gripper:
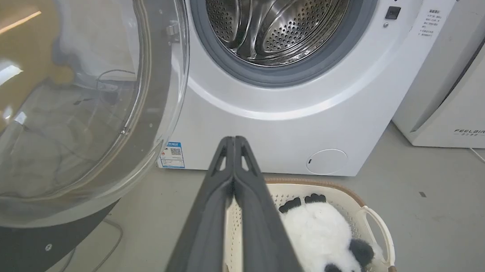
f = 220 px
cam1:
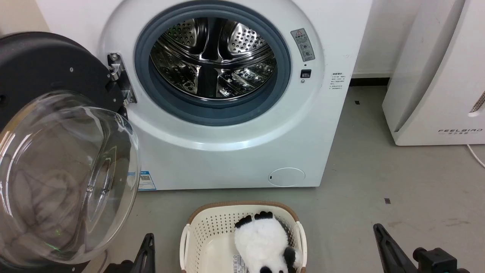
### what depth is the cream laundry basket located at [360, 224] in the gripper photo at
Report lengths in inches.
About 17.9 in

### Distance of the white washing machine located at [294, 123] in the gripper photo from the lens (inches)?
About 21.4 in

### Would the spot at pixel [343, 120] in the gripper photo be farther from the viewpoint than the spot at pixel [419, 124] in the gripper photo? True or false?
False

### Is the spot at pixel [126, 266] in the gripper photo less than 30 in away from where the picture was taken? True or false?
True

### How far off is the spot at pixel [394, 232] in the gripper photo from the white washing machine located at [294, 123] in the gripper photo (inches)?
About 15.9 in

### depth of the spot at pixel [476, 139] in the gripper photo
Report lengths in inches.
About 31.3 in

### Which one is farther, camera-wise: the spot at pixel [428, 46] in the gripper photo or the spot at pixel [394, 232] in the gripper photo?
The spot at pixel [394, 232] in the gripper photo

